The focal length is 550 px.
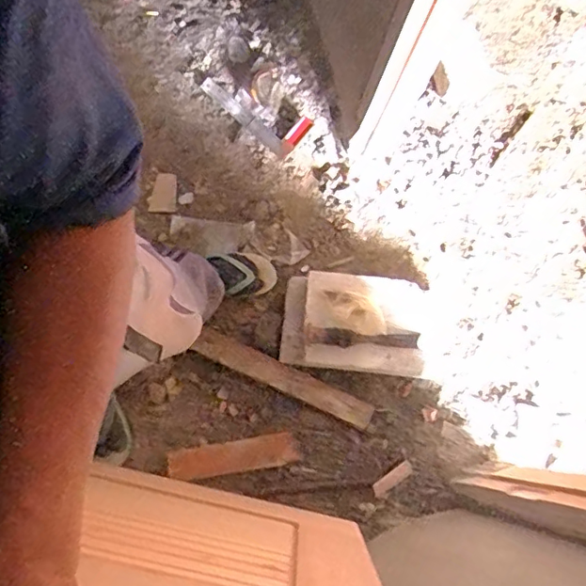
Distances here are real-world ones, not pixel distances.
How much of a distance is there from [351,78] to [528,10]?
53.9cm

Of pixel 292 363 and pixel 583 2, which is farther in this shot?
pixel 583 2

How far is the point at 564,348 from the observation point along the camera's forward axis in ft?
4.283

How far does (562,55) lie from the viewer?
1405 millimetres

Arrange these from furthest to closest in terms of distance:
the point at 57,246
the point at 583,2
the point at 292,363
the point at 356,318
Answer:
the point at 583,2, the point at 292,363, the point at 356,318, the point at 57,246

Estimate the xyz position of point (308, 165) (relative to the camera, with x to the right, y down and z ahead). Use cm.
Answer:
(4.1, -32.6, 138.8)

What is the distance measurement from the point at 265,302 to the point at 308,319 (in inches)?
7.50

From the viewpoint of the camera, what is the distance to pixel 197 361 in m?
1.300

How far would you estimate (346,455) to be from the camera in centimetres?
124.9

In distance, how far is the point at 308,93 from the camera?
4.531 feet

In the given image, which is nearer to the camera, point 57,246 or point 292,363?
point 57,246

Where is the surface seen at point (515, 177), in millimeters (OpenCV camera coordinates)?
(571, -296, 1384)

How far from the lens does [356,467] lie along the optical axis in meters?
1.235

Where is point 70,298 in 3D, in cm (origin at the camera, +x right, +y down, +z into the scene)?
(-13.6, 0.3, 34.3)

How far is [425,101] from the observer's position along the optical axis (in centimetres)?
142.0

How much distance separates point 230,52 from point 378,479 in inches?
43.06

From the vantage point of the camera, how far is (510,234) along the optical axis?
1.364 m

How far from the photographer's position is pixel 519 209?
136.7 cm

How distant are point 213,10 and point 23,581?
56.09 inches

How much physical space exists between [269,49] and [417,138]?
1.446 ft

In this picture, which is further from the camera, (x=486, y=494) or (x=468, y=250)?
(x=468, y=250)

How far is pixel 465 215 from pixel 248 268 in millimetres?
551

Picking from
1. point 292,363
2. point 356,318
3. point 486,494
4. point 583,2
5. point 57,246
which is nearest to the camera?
point 57,246
